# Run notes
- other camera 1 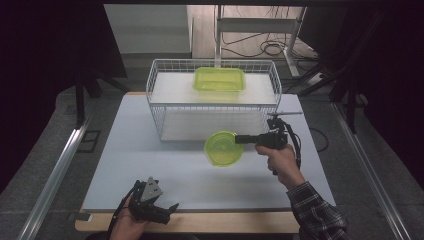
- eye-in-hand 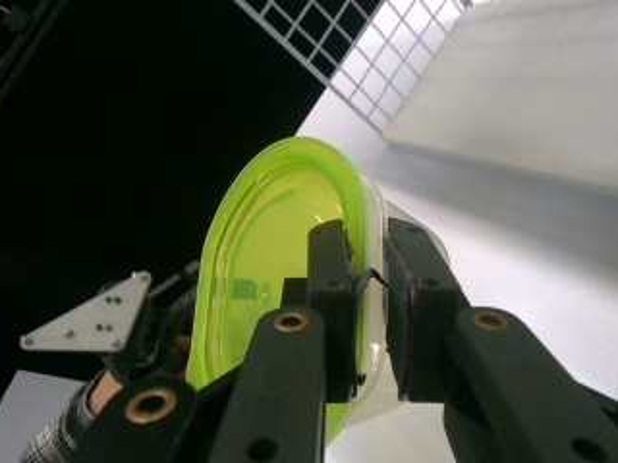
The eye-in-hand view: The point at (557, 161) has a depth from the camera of 24 centimeters.
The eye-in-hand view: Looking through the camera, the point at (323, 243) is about 11 centimeters away.
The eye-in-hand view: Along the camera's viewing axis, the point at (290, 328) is 8 centimeters out.
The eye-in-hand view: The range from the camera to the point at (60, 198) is 109 centimeters.
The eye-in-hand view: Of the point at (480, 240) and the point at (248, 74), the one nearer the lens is the point at (480, 240).
